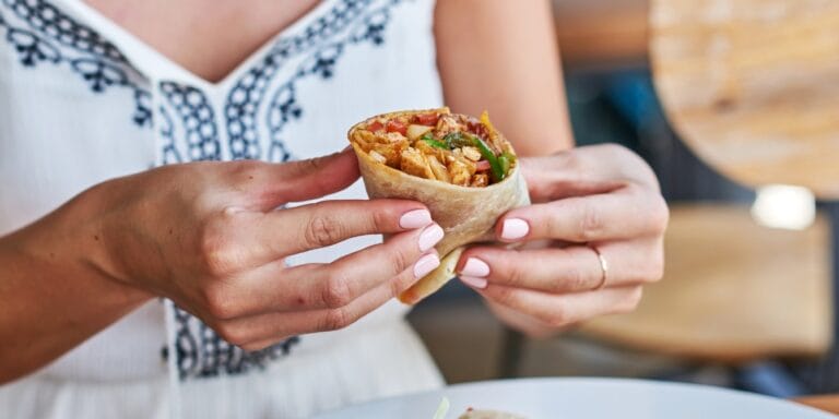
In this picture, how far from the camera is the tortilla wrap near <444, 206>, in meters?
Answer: 0.680
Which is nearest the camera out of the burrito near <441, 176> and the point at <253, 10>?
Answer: burrito near <441, 176>
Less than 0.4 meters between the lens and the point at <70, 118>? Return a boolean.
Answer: False
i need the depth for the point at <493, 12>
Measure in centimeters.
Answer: 89.2
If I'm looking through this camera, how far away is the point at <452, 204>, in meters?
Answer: 0.681
